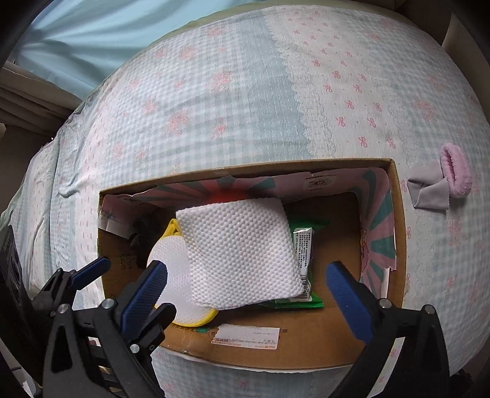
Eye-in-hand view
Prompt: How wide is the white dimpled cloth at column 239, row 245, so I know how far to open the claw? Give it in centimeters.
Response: 10.0

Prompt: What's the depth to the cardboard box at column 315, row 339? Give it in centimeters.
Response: 13.8

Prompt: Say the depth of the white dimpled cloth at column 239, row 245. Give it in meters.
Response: 0.164

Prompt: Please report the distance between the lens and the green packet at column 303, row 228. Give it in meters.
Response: 0.180

